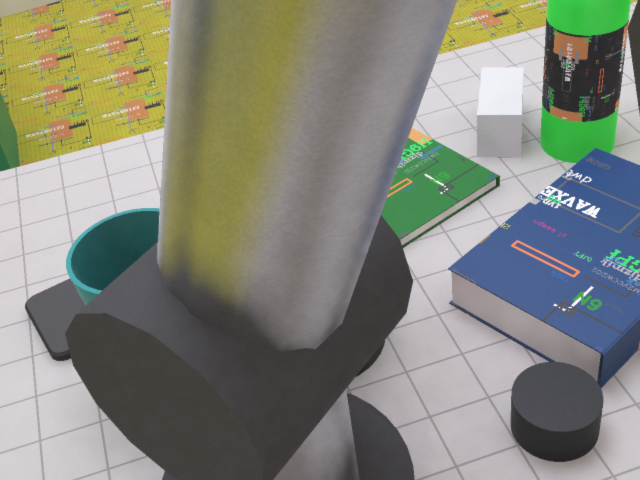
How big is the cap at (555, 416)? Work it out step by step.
Real size ≈ 5.8 cm
Opposite edges: (554, 461), (558, 362)
Size in pixels = √((558 − 554)² + (461 − 362)²) = 99 px
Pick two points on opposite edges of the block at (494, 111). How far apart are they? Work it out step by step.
Real size ≈ 3.6 cm
Opposite edges: (477, 111), (522, 112)
Size in pixels = √((522 − 477)² + (112 − 111)²) = 45 px
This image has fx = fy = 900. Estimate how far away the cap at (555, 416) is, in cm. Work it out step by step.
Distance from the camera = focal length × real size ÷ size in pixels = 900 × 5.8 ÷ 99 = 52.7 cm
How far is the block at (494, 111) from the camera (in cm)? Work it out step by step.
Distance from the camera = focal length × real size ÷ size in pixels = 900 × 3.6 ÷ 45 = 72.0 cm
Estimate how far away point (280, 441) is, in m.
0.357
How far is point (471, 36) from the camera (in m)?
2.786
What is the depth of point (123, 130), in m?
2.606
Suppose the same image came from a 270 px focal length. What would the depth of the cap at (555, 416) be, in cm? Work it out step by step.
Distance from the camera = focal length × real size ÷ size in pixels = 270 × 5.8 ÷ 99 = 15.8 cm
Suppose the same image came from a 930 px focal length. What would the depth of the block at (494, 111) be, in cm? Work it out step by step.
Distance from the camera = focal length × real size ÷ size in pixels = 930 × 3.6 ÷ 45 = 74.4 cm
